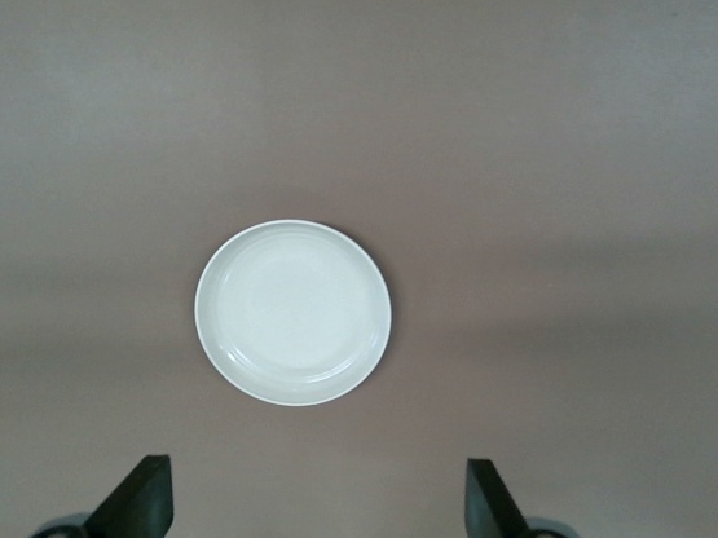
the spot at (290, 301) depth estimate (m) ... 0.52
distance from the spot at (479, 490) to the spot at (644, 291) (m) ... 0.47
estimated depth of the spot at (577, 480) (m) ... 0.56
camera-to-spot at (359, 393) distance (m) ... 0.55
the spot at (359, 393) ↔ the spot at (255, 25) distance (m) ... 0.38
